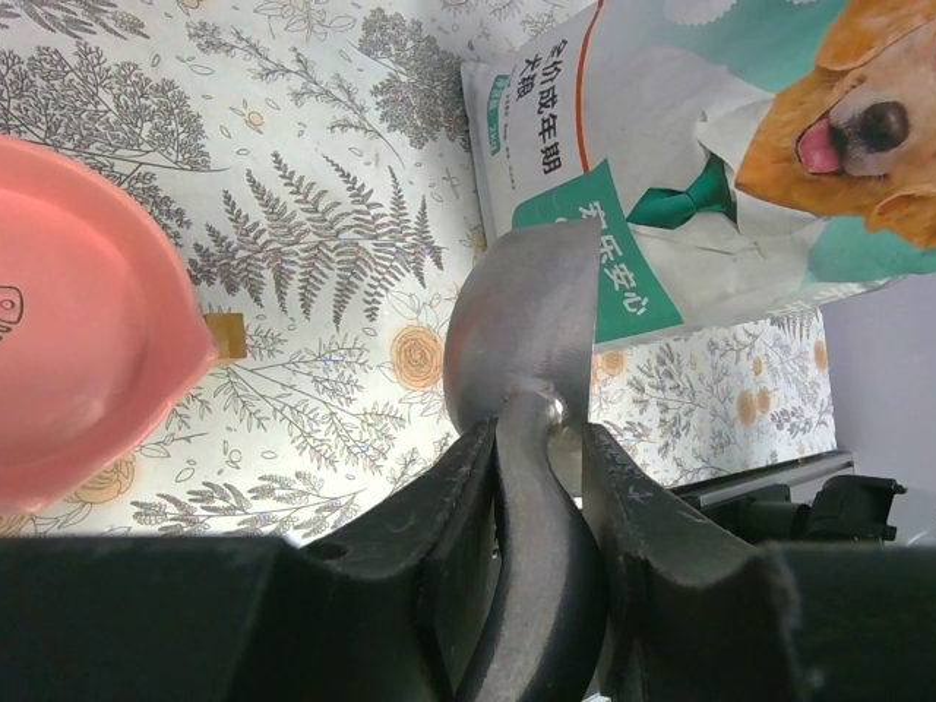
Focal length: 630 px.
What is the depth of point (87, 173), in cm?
23.4
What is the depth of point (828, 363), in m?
0.880
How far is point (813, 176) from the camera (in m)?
0.286
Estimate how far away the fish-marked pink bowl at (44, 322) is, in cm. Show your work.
True span ≈ 12.1 cm
Opposite edges: (71, 161), (71, 492)
Apparent span = 492 − 161 = 331 px
Depth = focal length × true span ÷ apparent span = 630 × 12.1 ÷ 331 = 23.0 cm
